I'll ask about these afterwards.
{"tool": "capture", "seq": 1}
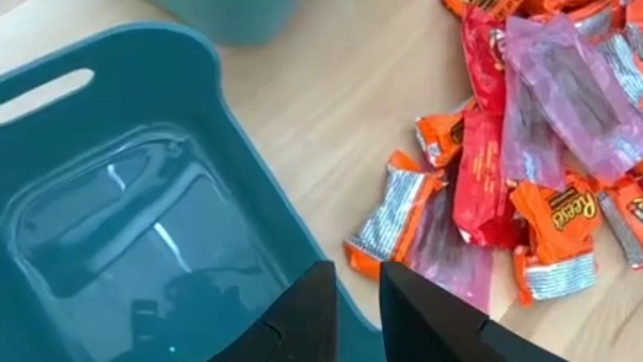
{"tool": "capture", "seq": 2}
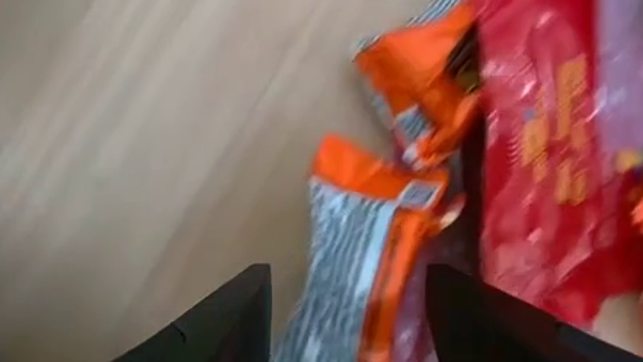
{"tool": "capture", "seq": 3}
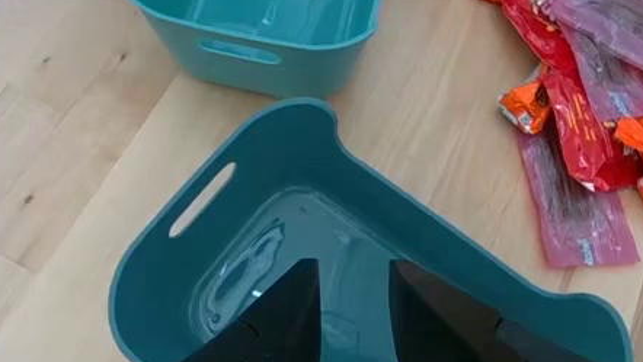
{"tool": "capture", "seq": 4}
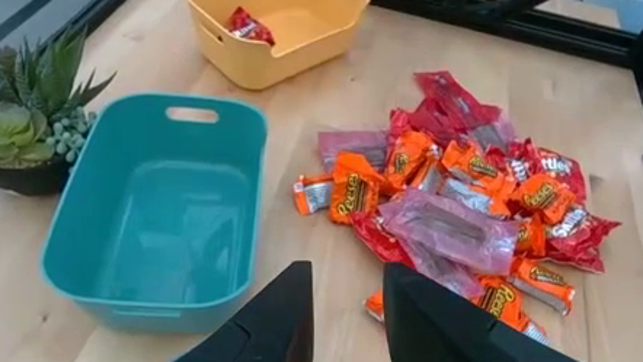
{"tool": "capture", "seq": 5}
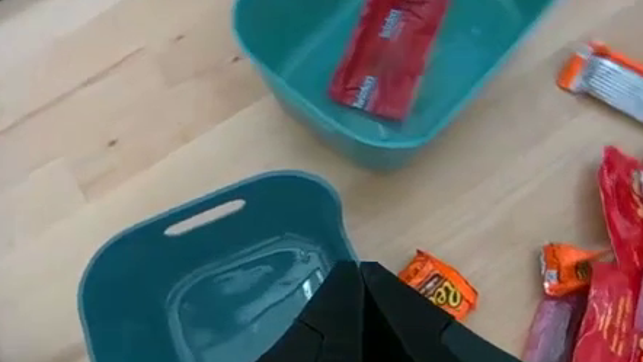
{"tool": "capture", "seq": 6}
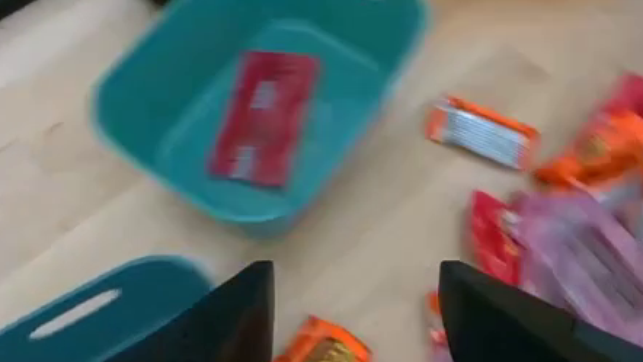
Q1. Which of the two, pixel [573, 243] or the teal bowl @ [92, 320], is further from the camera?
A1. Pixel [573, 243].

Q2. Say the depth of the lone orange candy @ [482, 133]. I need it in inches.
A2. 13.7in.

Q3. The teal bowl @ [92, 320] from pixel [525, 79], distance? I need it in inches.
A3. 14.2in.

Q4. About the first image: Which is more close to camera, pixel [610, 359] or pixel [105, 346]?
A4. Pixel [105, 346].

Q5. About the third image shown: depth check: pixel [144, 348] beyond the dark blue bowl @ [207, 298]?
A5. Nope.

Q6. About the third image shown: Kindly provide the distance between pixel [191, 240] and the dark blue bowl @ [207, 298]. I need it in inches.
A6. 1.8in.

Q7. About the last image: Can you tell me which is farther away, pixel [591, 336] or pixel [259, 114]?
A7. Pixel [259, 114].

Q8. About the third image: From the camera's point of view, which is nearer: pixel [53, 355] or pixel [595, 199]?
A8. Pixel [53, 355].

